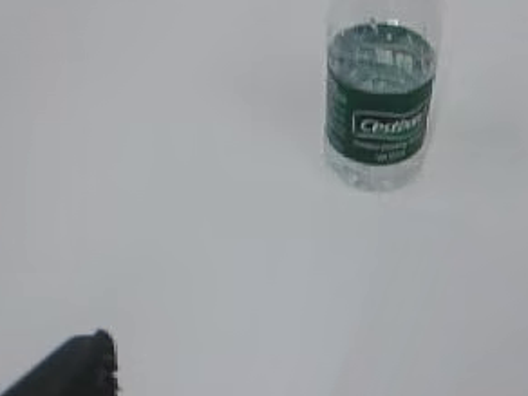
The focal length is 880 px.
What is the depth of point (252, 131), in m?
0.54
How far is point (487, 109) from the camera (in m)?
0.56
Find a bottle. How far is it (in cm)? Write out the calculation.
Location: (382, 38)
Opposite edges: (327, 38), (438, 41)
Span in pixels = sqrt((438 - 327)^2 + (41 - 38)^2) = 111 px
Real span ≈ 5.6 cm
Depth = focal length * real span / span in pixels = 880 * 5.6 / 111 = 44.4 cm
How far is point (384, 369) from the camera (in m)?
0.43
